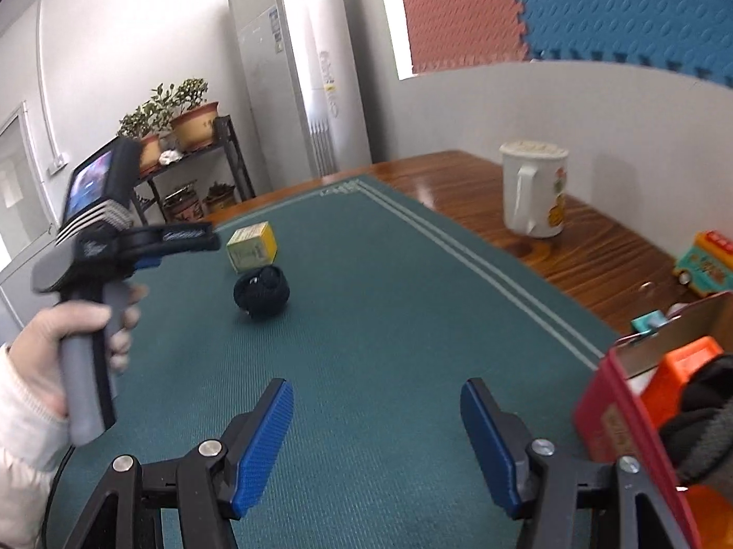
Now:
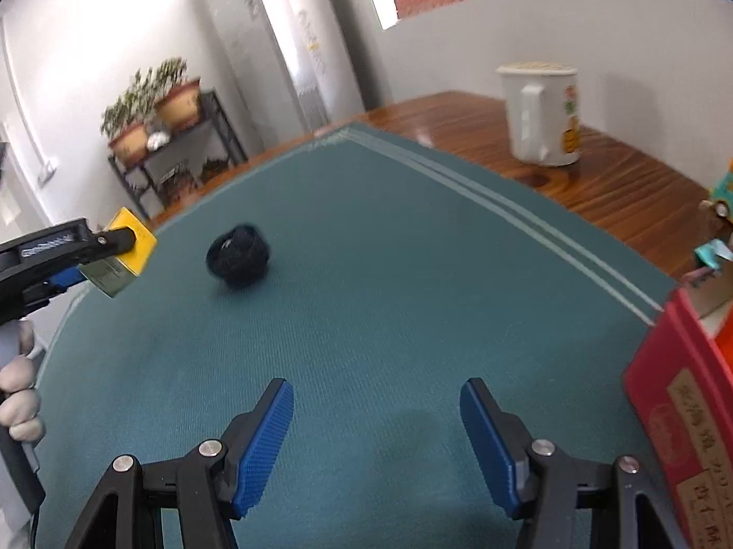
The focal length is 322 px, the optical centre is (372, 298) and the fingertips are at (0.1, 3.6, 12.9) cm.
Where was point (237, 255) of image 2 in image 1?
[265, 291]
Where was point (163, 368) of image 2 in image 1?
[181, 383]
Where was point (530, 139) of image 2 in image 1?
[520, 213]
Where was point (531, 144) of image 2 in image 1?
[520, 218]
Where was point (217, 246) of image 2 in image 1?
[245, 280]
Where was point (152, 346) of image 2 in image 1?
[169, 360]
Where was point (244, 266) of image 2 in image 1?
[268, 300]
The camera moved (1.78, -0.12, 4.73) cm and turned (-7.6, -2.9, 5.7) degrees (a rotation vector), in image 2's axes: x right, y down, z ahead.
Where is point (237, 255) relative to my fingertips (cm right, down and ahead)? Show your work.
Match in image 1: (265, 291)
Lens distortion: too large to triangulate
Estimated depth ≈ 24.1 cm
Right of the camera ≈ -10.9 cm
Down from the camera ≈ -3.5 cm
Offset = (right, down, depth) - fingertips = (-10.9, -3.5, 24.1) - (0.1, 3.6, 12.9) = (-11.0, -7.1, 11.2) cm
Between the fingers? no
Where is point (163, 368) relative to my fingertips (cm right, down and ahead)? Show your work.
Match in image 1: (181, 383)
Lens distortion: too large to triangulate
Estimated depth ≈ 22.9 cm
Right of the camera ≈ -18.0 cm
Down from the camera ≈ 6.0 cm
Offset = (right, down, depth) - fingertips = (-18.0, 6.0, 22.9) - (0.1, 3.6, 12.9) = (-18.1, 2.4, 10.0) cm
Between the fingers? no
